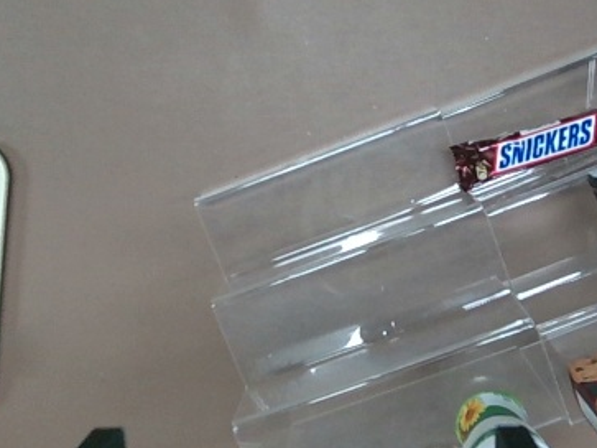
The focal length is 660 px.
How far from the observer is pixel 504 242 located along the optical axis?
0.566m

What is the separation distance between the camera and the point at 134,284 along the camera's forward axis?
60.2 centimetres

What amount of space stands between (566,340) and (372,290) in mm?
170

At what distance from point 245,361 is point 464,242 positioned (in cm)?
22.4

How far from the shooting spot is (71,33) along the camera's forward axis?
57.5cm

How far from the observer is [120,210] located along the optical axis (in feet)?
1.946

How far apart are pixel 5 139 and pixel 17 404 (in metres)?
0.241

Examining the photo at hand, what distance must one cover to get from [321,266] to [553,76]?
10.14 inches

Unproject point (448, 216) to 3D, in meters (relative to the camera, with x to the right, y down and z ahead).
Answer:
(0.123, -0.006, 0.529)

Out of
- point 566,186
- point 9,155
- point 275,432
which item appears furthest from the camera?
point 9,155

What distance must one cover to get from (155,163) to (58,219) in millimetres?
100

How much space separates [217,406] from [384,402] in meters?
0.185

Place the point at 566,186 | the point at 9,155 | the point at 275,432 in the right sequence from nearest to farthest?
the point at 275,432 → the point at 566,186 → the point at 9,155

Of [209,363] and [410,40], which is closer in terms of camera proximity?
[410,40]

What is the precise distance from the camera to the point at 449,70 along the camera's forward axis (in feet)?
1.799

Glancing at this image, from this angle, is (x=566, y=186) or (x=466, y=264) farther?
(x=566, y=186)

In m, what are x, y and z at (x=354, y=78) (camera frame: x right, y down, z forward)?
(0.048, -0.125, 0.557)

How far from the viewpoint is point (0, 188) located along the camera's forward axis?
598 mm

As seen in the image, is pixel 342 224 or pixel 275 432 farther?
pixel 342 224

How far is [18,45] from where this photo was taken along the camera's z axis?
0.582 m

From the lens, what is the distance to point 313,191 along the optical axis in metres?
0.571

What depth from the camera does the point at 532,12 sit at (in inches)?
21.06

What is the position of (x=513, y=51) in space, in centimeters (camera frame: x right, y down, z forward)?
(18.4, -14.7, 54.1)
